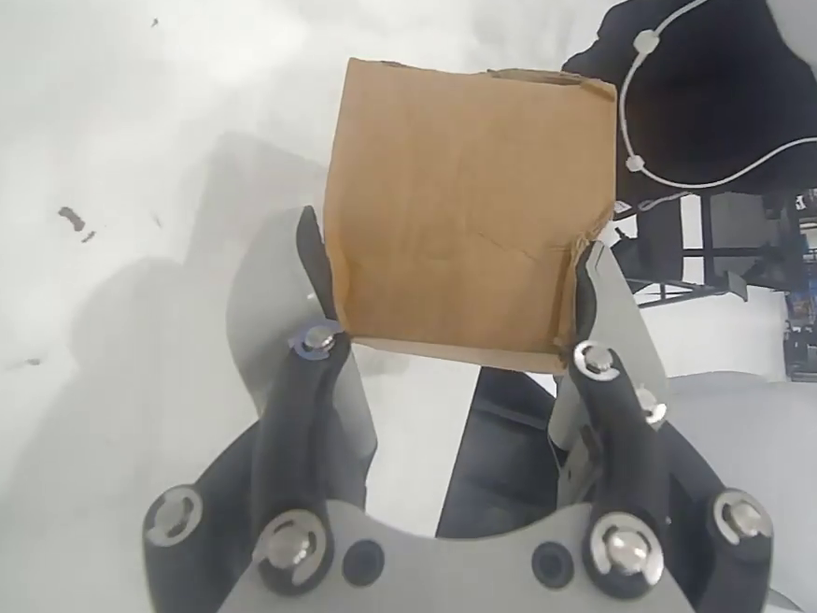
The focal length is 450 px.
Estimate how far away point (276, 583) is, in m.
0.053
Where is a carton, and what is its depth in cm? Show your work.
Position in the image: (471, 172)
Edges: (326, 189), (598, 231)
Size in pixels = √((598 − 326)² + (231 − 189)²) = 275 px
True size ≈ 7.8 cm
Depth = focal length × true size / size in pixels = 450 × 7.8 / 275 = 12.8 cm
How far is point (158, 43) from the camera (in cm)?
15.6
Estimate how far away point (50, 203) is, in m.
0.130
